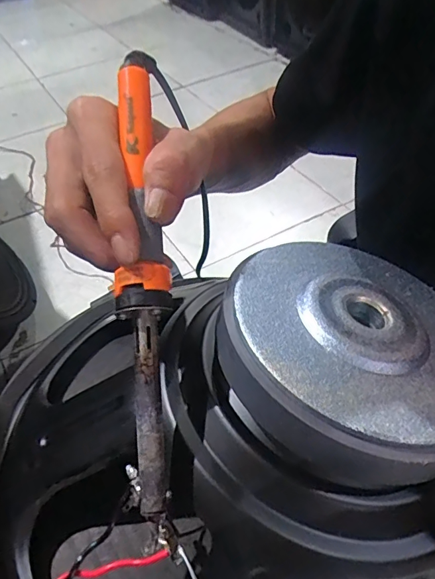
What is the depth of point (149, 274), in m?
0.193
